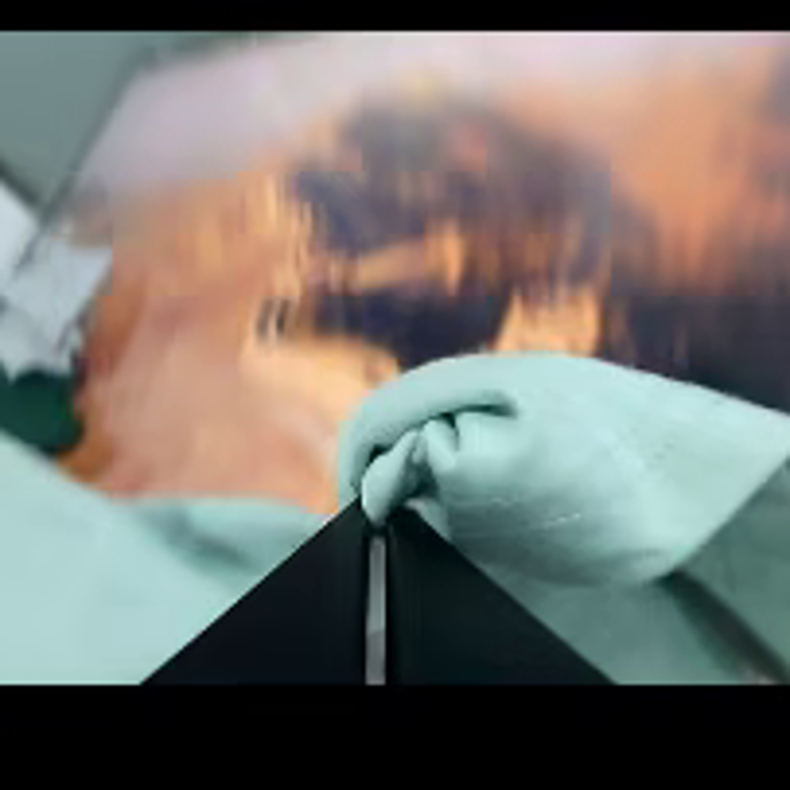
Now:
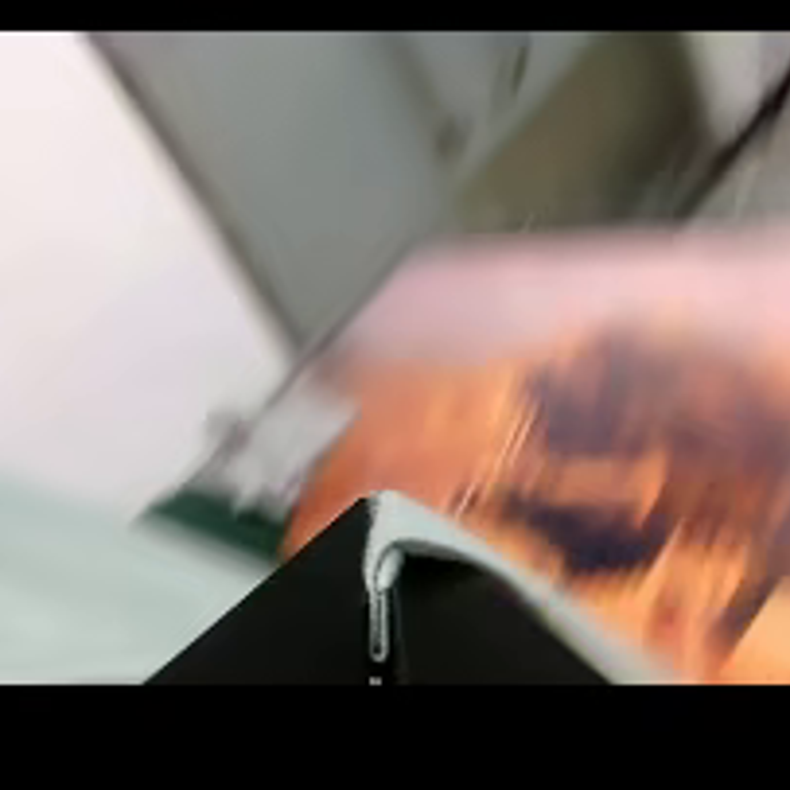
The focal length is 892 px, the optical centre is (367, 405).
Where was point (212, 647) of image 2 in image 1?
on the gripper
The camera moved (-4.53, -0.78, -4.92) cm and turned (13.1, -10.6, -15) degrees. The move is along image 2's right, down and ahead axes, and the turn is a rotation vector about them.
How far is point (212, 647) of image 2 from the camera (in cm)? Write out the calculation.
In image 1: it moves with the camera, so can't triangulate
Depth ≈ 14.5 cm
